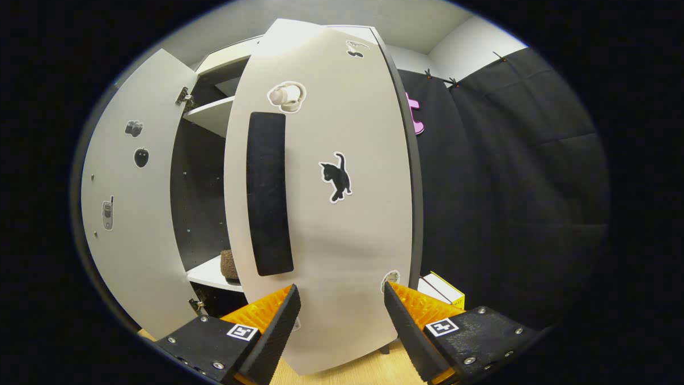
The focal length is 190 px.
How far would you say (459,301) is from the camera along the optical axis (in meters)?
0.277

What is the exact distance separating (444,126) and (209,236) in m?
1.178

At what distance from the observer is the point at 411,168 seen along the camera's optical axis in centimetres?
27.1

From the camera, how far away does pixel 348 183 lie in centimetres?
23.3

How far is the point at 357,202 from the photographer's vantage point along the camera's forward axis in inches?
9.32

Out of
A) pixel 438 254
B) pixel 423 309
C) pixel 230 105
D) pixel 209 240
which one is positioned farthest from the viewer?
pixel 438 254

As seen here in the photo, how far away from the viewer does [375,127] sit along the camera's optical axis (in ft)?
0.824

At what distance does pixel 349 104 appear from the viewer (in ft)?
0.783

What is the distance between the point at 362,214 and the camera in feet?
0.781

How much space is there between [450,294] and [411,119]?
1.431 feet

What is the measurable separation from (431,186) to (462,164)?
0.850 ft

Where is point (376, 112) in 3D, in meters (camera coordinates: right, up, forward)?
(0.054, 0.142, 0.253)

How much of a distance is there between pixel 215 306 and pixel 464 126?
4.870 ft

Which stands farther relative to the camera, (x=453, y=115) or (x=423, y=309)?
(x=453, y=115)

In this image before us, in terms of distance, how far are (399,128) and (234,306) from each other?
29.03 inches

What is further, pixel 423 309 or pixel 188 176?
pixel 188 176

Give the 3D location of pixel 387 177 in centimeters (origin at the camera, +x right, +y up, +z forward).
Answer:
(6.6, 2.4, 25.4)

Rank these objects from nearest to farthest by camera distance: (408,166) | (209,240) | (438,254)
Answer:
(408,166) → (209,240) → (438,254)

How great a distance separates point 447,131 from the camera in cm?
80.8

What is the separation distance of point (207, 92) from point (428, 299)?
718 mm

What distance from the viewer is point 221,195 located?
535mm

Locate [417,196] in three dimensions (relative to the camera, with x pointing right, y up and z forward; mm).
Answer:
(121, -6, 271)

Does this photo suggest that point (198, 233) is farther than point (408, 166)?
Yes
